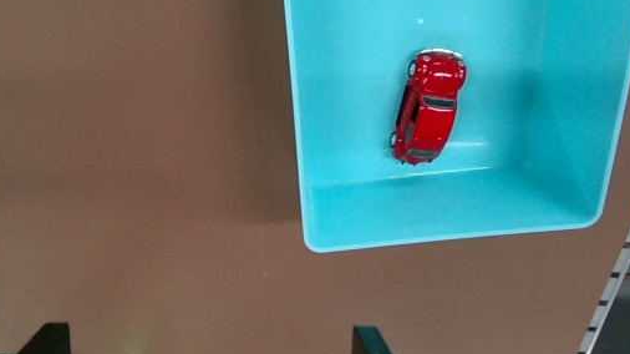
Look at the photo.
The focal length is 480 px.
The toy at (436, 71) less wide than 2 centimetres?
no
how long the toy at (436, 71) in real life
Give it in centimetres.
about 11 centimetres
